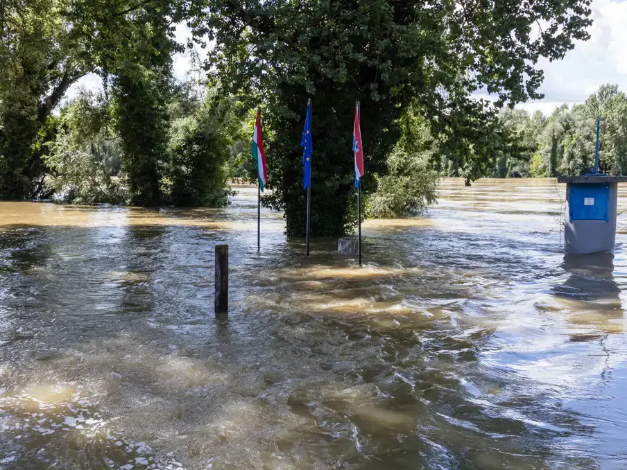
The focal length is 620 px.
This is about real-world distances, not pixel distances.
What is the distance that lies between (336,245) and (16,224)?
45.6ft

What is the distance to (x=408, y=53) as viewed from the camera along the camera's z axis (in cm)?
1611

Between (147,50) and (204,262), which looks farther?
(147,50)

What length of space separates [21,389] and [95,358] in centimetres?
113

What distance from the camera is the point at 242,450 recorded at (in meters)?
4.89

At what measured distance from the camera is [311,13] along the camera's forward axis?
1699 cm

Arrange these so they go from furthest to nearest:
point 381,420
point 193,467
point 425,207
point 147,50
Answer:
point 425,207 → point 147,50 → point 381,420 → point 193,467

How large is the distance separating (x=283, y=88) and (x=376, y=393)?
12930 millimetres

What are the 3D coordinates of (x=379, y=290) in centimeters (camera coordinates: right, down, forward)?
(122, 102, 1157)

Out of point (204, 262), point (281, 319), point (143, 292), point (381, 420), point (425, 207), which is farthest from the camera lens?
point (425, 207)

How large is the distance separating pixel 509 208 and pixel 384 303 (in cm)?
2709

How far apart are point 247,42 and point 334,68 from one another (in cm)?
272

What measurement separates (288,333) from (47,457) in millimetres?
4173

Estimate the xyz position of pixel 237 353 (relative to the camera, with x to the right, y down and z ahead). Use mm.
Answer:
(-929, 1445, 7532)

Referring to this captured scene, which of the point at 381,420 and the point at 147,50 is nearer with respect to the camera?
the point at 381,420

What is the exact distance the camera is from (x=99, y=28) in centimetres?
1950

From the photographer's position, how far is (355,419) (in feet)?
18.3

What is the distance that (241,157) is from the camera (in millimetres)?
22158

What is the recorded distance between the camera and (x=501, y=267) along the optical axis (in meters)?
14.2

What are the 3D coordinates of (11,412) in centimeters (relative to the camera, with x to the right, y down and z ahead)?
(-276, 163, 550)

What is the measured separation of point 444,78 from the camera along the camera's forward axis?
1636cm

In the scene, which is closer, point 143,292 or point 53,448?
point 53,448

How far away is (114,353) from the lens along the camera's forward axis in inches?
290
